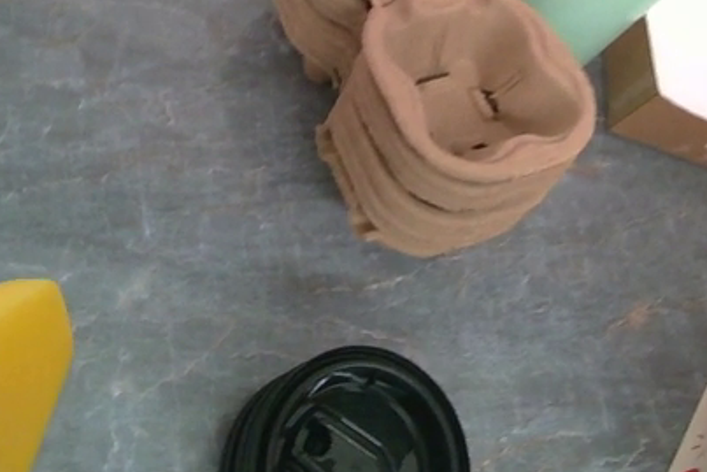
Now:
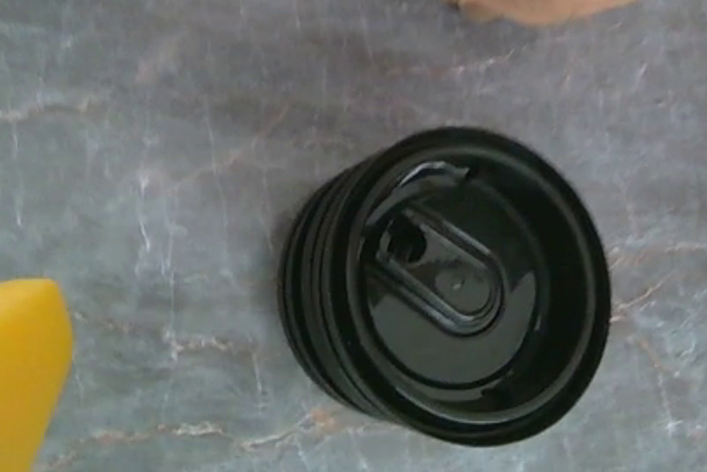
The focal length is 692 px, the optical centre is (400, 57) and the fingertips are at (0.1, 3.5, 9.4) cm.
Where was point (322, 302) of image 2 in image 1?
out of view
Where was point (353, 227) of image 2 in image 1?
[273, 430]
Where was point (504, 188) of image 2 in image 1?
[395, 394]
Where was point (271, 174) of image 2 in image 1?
[217, 382]
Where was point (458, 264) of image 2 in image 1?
[356, 456]
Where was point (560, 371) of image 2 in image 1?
out of view
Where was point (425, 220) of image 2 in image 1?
[332, 421]
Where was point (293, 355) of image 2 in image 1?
out of view
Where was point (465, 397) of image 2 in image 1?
out of view
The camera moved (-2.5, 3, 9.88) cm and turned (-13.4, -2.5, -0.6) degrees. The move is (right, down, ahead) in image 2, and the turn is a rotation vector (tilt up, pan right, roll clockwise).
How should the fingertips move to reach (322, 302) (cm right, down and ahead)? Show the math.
Match in image 1: out of view, so can't triangulate
Estimated depth ≈ 19.6 cm
Right of the camera = (x - centre x) × depth / focal length = (322 - 400) × 19.6 / 692 = -2.2 cm
Down from the camera = (y - centre y) × depth / focal length = (302 - 57) × 19.6 / 692 = 6.9 cm
From the fingertips = (right, down, depth) - fingertips = (-2.2, 6.9, 19.6) - (0.1, 3.5, 9.4) = (-2.3, 3.4, 10.2) cm
Would the fingertips close on that exact spot? no
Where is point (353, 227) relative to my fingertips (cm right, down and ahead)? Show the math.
Match in image 1: (273, 430)
Lens distortion: small
With the camera's turn undone = (273, 430) rotated by (13.4, 2.5, 0.6) degrees = (311, 239)
Parallax in x = 311 - 353 = -42 px
Pixels from centre = 311 - 400 = -89 px
Depth = (focal length × move right - pixels from centre × move ahead) / parallax = (692 × (-2.5) - (-89) × 9.88) / (-42) = (-1730 - (-879.32)) / (-42) = -850.68 / (-42) = 20.3 cm
Right of the camera = (x - centre x) × depth / focal length = (353 - 400) × 20.3 / 692 = -1.4 cm
Down from the camera = (y - centre y) × depth / focal length = (227 - 57) × 20.3 / 692 = 5.0 cm
From the fingertips = (right, down, depth) - fingertips = (-1.4, 5.0, 20.3) - (0.1, 3.5, 9.4) = (-1.5, 1.5, 10.9) cm
Would the fingertips close on that exact spot? no
